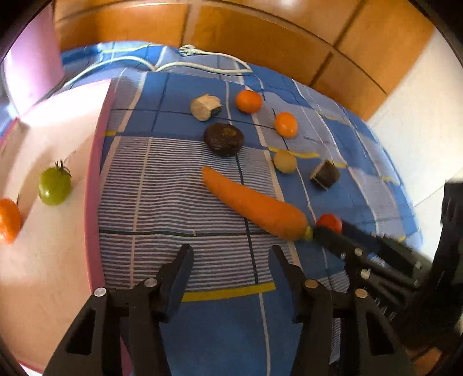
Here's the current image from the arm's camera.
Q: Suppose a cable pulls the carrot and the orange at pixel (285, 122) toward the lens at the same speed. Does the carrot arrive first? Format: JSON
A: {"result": "yes"}
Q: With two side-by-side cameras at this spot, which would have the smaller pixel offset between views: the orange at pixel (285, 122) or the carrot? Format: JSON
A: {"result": "the orange"}
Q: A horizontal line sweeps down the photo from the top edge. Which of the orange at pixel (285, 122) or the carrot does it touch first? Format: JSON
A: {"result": "the orange"}
